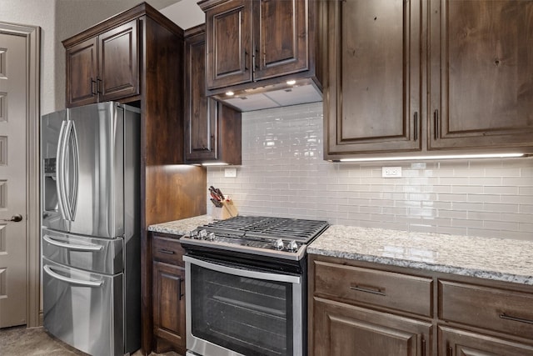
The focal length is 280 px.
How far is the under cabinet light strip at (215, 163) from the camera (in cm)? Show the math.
Edge pixels: (201, 163), (228, 163)
Physical size ≈ 22.9 cm
Size in pixels = 228 - 201 = 27 px
Distance from the camera = focal length * physical size / size in pixels = 280 * 22.9 / 27 = 237.5 cm
